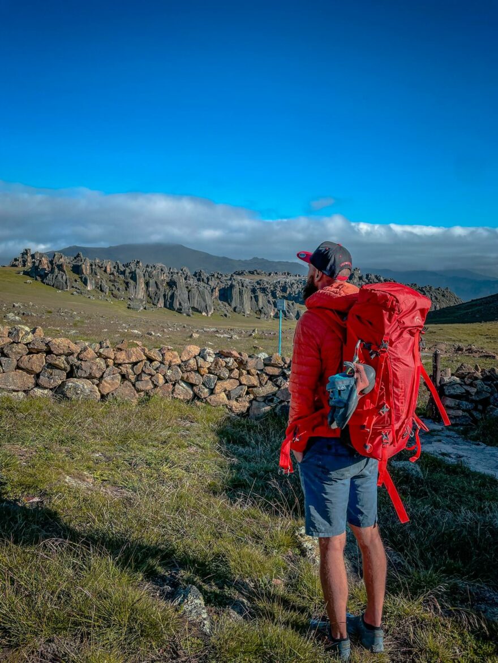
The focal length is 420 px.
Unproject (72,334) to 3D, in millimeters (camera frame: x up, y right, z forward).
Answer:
(-194, -10092, 23875)

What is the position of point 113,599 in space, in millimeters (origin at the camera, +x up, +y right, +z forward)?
(-1847, -931, 2875)

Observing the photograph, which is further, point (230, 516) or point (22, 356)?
point (22, 356)

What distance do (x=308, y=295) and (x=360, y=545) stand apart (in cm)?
174

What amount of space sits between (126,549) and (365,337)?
2.74m

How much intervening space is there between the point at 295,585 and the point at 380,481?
1303mm

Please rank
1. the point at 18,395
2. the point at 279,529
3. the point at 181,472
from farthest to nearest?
the point at 18,395
the point at 181,472
the point at 279,529

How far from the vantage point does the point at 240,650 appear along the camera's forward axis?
2.68m

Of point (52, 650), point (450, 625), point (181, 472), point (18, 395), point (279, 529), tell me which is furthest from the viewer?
point (18, 395)

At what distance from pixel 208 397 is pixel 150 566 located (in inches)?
213

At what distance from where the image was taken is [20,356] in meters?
7.88

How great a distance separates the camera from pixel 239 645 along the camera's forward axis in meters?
2.72

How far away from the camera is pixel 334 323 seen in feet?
8.72

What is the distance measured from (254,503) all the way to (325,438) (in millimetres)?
2549

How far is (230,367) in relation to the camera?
9.21 metres

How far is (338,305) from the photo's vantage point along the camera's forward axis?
2633 millimetres

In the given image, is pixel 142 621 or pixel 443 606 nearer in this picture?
pixel 142 621

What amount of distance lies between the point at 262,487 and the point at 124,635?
9.42ft

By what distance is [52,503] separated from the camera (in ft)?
13.6

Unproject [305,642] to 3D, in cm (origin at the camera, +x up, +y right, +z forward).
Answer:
(-206, 37, 277)

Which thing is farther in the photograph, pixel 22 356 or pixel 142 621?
pixel 22 356

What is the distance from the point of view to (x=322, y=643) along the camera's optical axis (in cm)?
279

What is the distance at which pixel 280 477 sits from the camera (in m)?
5.69
